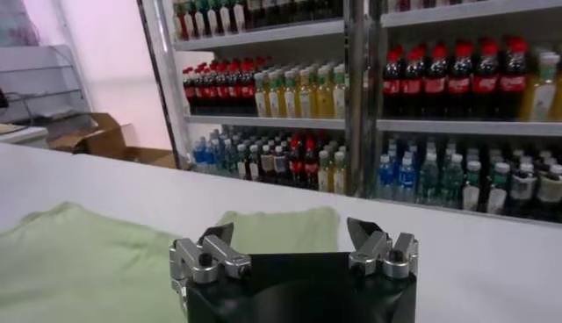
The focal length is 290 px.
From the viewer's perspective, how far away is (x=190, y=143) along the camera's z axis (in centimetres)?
246.9

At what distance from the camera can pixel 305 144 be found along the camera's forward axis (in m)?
1.339

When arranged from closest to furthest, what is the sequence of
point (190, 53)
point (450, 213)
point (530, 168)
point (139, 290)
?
1. point (139, 290)
2. point (450, 213)
3. point (530, 168)
4. point (190, 53)

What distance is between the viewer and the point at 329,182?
1277 mm

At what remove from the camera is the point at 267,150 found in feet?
4.514

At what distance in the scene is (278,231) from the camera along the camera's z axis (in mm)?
407

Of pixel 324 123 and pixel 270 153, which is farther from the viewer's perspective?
pixel 270 153

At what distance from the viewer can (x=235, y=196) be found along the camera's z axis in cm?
51.1

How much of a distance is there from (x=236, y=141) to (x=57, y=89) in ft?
8.323

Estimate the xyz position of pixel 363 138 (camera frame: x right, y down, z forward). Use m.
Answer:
(0.288, -0.097, 1.063)

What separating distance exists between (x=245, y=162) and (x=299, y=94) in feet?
1.502

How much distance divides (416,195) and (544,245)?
0.842 metres

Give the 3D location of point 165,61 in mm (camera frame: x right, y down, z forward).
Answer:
(-899, -780, 2194)

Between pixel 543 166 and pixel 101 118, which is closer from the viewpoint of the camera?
pixel 543 166

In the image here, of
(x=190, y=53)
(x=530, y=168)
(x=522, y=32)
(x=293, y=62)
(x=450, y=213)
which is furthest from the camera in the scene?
(x=190, y=53)

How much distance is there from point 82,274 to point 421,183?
1.070 m

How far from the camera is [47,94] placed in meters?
2.838

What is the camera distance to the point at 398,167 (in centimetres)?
114.4

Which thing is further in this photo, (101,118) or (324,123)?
(101,118)

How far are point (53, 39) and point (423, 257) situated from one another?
12.031 ft

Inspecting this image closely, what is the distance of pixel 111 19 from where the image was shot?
2.355 m

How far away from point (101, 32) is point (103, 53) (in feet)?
0.609

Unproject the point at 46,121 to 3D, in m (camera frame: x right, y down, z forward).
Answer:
(-2.247, -0.409, 2.722)
